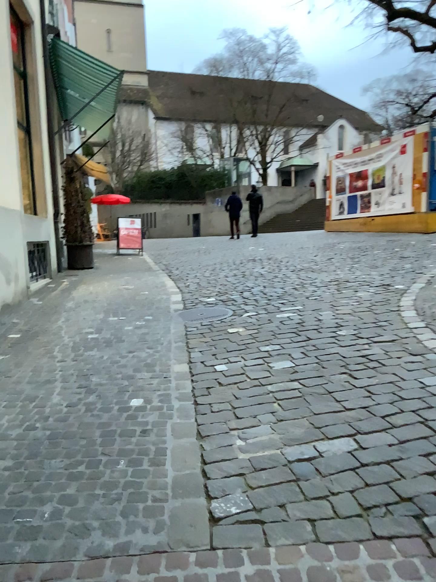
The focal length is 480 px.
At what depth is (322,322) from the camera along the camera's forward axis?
4.81 m

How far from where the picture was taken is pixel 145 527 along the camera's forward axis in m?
1.90

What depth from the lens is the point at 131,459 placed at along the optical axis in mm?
2412

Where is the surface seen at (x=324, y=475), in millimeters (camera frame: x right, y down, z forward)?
(496, 877, 2217)

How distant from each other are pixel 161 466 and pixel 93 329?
2.69 m

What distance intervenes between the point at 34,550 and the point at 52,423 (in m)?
1.10

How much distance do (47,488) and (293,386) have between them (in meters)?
1.70

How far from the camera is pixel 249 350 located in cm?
411

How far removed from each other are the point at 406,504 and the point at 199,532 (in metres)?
0.87

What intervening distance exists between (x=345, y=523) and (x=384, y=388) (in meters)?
1.40

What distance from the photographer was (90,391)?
3301 mm

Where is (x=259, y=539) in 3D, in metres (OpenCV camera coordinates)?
(0.16, 0.97, 1.83)

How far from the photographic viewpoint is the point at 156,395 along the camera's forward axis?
10.5ft

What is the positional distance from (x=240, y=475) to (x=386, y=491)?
0.64 m

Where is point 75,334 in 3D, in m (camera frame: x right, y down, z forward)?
(-1.39, 0.48, 4.70)

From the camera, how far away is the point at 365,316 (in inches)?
195

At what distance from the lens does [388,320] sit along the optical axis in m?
4.73

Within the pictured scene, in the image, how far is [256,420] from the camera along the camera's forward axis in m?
2.80
